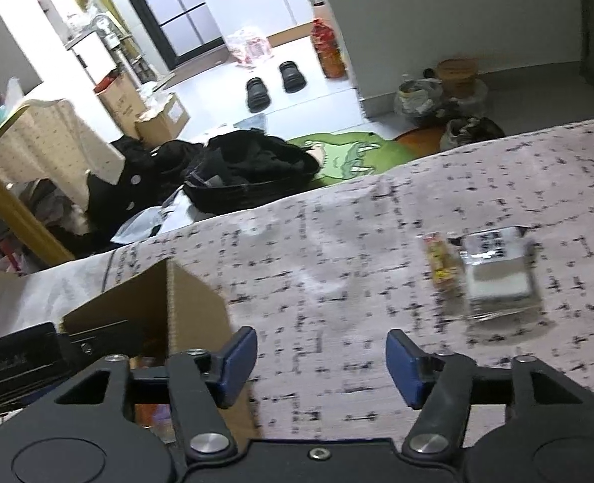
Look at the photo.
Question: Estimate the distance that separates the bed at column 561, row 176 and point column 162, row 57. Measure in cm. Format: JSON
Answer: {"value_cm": 315}

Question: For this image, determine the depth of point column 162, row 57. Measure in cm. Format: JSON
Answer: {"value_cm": 271}

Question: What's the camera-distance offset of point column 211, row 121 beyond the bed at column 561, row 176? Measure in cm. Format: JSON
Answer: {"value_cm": 150}

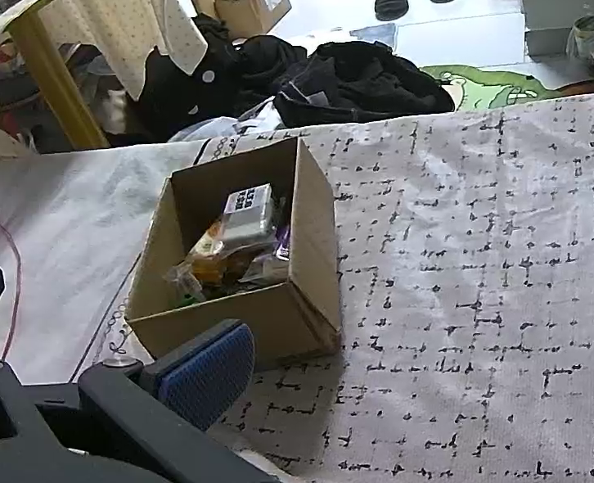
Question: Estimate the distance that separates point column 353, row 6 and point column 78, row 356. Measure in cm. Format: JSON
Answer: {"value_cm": 180}

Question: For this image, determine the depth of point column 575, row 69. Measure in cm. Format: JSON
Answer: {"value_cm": 137}

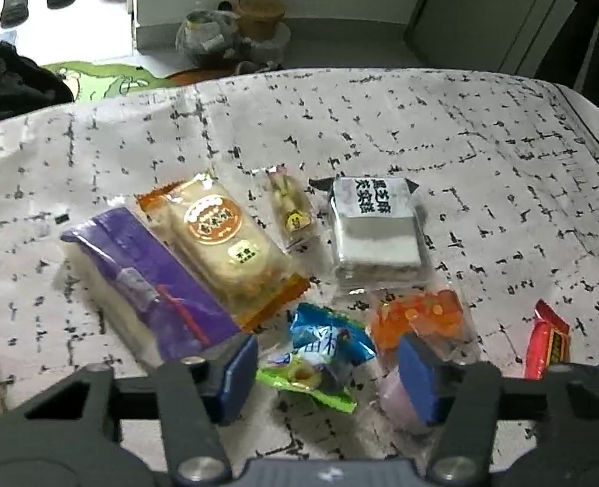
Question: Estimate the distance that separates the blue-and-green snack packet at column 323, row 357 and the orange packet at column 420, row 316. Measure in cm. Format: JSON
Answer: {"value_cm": 6}

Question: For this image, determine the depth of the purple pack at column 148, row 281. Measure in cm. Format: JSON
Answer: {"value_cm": 20}

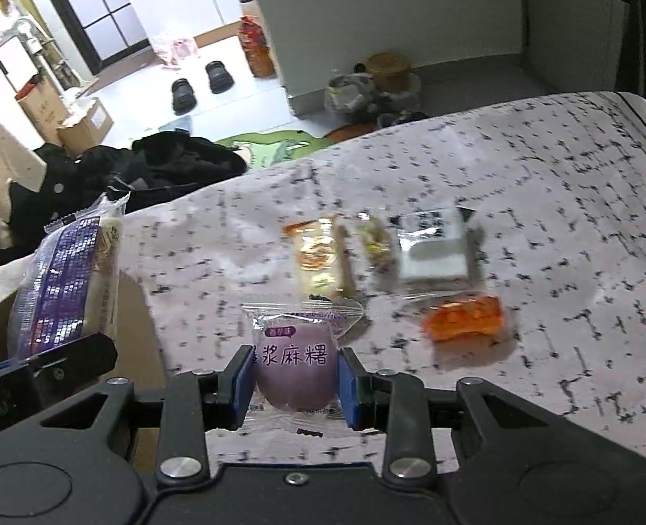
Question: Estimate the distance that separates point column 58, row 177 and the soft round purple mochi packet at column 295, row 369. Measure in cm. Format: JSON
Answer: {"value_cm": 140}

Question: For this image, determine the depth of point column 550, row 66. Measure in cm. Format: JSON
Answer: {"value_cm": 105}

